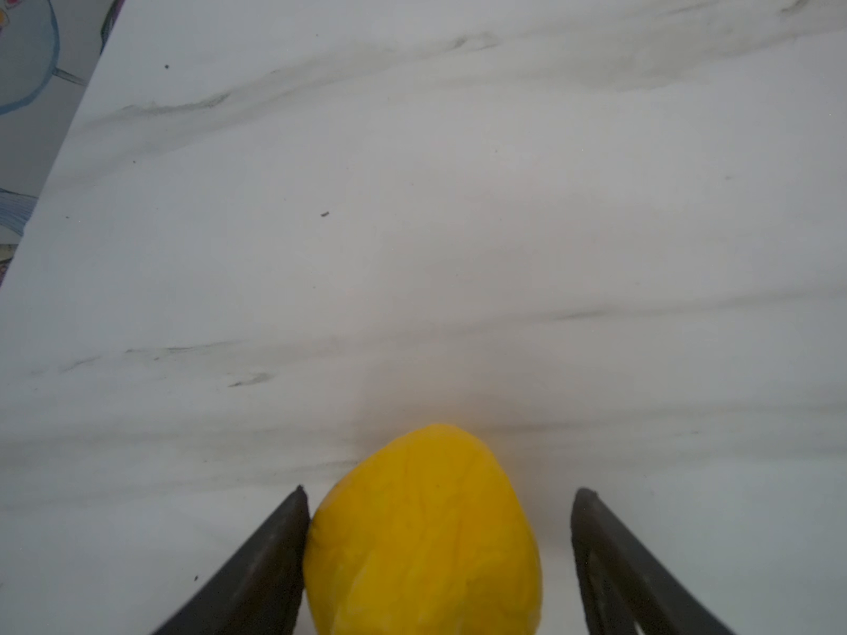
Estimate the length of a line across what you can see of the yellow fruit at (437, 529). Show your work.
True size ≈ 5.0 cm
Edges: (309, 529), (531, 529)
Apparent size = 531 - 309 = 222 px
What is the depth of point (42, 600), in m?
0.126
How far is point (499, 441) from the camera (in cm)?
11.2
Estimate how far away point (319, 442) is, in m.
0.120
